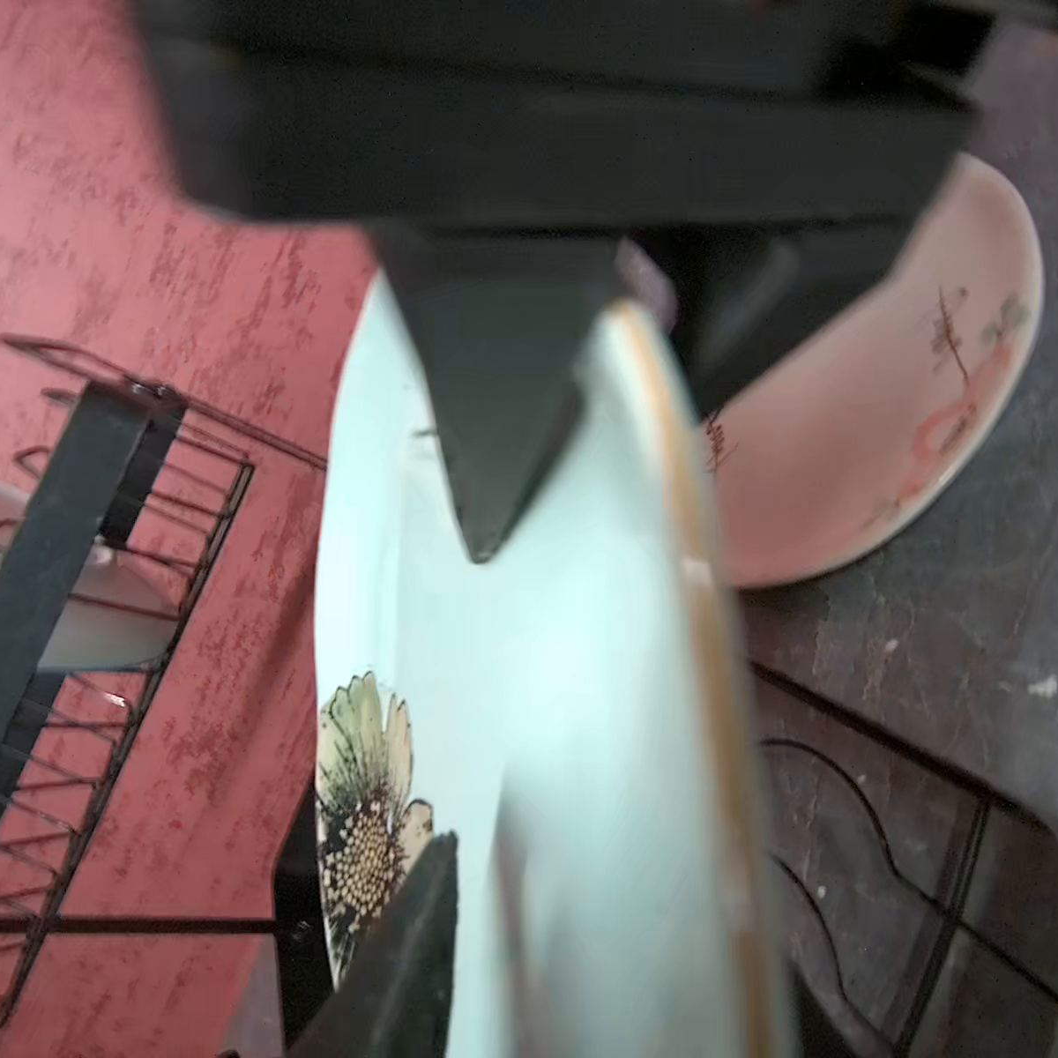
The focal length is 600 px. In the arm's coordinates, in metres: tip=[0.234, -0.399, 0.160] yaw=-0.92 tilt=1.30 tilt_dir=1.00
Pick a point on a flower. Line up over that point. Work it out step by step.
Flower: pixel (373, 824)
Going straight down, the gripper lands at: (965, 932)
Error right in the image ~ -0.106 m
Error up in the image ~ 0.028 m
Image right, in the arm's axes = (cos(yaw), sin(yaw)) = (cos(-0.92), sin(-0.92)) = (0.606, -0.796)
Image up, in the arm's axes = (-sin(yaw), cos(yaw)) = (0.796, 0.606)
Move = error right * image right + error up * image up = -0.106 * (0.606, -0.796) + 0.028 * (0.796, 0.606) = (-0.042, 0.101) m
New position = tip + move = (0.234, -0.399) + (-0.042, 0.101) = (0.192, -0.298) m
Distance to move = sqrt((-0.042)**2 + 0.101**2) = 0.109 m
Lined up already (within 0.02 m)? 0.109 >= 0.02, so no
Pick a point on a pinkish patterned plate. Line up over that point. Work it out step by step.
Pinkish patterned plate: pixel (925, 358)
Going straight down, the gripper lands at: (965, 932)
Error right in the image ~ 0.060 m (measured in the arm's xy plane; from this camera angle, the point appears left of the landing spot)
Error up in the image ~ 0.171 m
Image right, in the arm's axes = (cos(yaw), sin(yaw)) = (cos(-0.92), sin(-0.92)) = (0.606, -0.796)
Image up, in the arm's axes = (-sin(yaw), cos(yaw)) = (0.796, 0.606)
Move = error right * image right + error up * image up = 0.060 * (0.606, -0.796) + 0.171 * (0.796, 0.606) = (0.172, 0.056) m
New position = tip + move = (0.234, -0.399) + (0.172, 0.056) = (0.406, -0.343) m
Distance to move = sqrt(0.172**2 + 0.056**2) = 0.181 m
Lined up already (within 0.02 m)? 0.181 >= 0.02, so no
